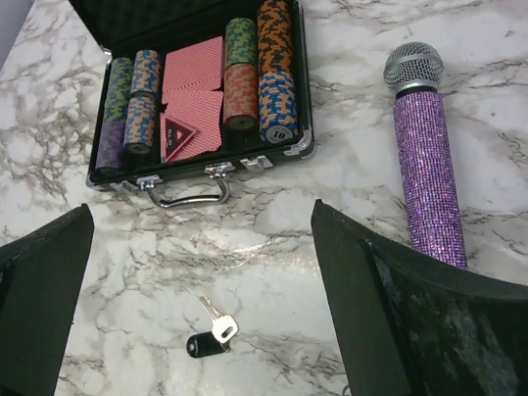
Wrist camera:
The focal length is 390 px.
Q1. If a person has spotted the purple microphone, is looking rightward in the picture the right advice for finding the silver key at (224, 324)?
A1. no

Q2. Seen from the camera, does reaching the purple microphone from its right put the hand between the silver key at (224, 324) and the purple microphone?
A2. no

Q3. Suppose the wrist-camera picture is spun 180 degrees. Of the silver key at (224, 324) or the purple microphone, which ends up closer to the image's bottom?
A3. the purple microphone

